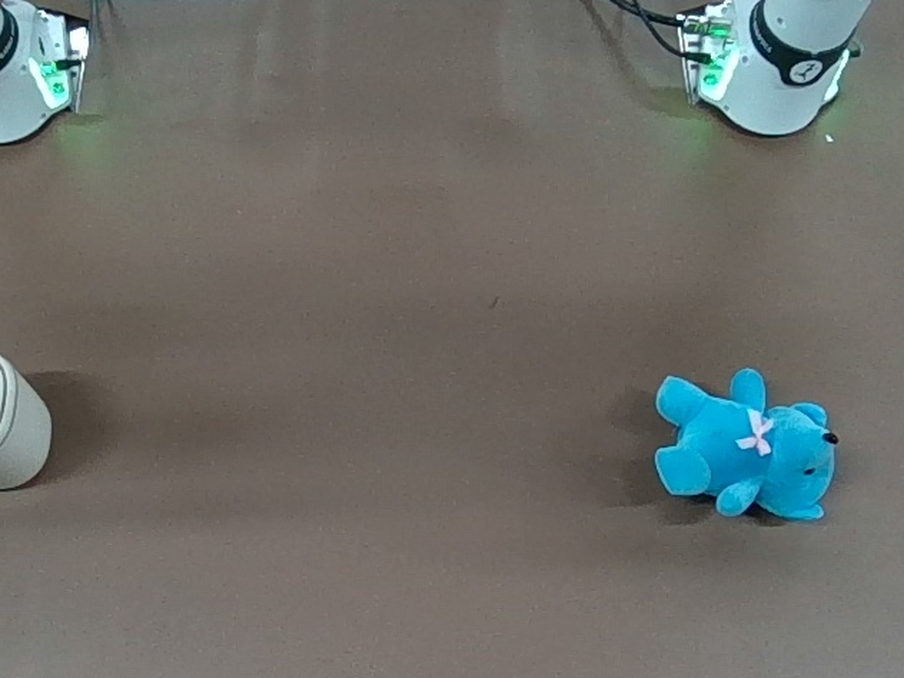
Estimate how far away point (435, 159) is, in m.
1.259
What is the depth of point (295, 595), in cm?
107.0
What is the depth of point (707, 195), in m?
1.243
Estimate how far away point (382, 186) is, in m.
1.248
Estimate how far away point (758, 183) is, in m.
1.252
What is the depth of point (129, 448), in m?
1.139
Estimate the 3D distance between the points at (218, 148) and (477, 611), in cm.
70.9
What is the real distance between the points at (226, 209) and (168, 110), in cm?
18.5
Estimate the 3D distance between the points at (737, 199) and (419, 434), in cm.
53.2
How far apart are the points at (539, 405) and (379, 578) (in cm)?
28.6
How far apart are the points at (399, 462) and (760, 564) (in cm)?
42.6
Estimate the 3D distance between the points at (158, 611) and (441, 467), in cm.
36.5
